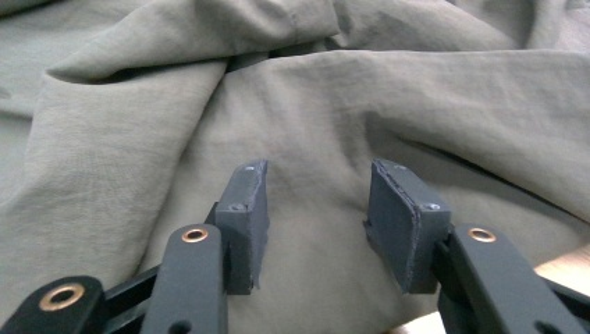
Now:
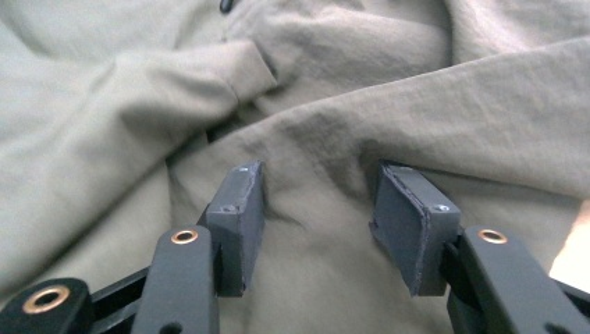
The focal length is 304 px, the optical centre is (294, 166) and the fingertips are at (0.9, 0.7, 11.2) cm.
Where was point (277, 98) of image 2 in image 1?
out of view
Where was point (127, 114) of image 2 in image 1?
out of view
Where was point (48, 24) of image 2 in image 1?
out of view
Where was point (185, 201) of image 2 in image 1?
[314, 11]
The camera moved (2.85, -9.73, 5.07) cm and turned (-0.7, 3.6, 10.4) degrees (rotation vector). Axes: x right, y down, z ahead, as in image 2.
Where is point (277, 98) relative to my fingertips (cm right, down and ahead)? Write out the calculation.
Match in image 1: out of view, so can't triangulate
Depth: about 13.8 cm
Right of the camera = (x - centre x) * depth / focal length = (277 - 294) * 13.8 / 304 = -0.8 cm
Down from the camera = (y - centre y) * depth / focal length = (98 - 166) * 13.8 / 304 = -3.1 cm
From the fingertips = (right, down, depth) - fingertips = (-0.8, -3.1, 13.8) - (0.9, 0.7, 11.2) = (-1.7, -3.8, 2.6) cm
Between the fingers? no
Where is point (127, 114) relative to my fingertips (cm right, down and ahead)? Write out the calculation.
Match in image 1: out of view, so can't triangulate
Depth: about 10.2 cm
Right of the camera = (x - centre x) * depth / focal length = (127 - 294) * 10.2 / 304 = -5.6 cm
Down from the camera = (y - centre y) * depth / focal length = (114 - 166) * 10.2 / 304 = -1.7 cm
From the fingertips = (right, down, depth) - fingertips = (-5.6, -1.7, 10.2) - (0.9, 0.7, 11.2) = (-6.5, -2.4, -1.0) cm
Between the fingers? no
